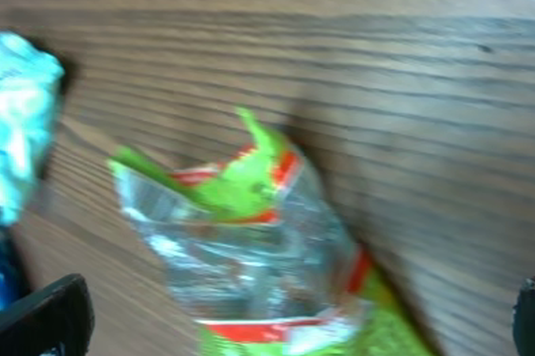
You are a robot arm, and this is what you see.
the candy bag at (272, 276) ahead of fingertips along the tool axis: 0.079 meters
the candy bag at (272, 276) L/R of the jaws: Left
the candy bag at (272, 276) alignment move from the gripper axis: Left 0.013 meters and down 0.065 meters
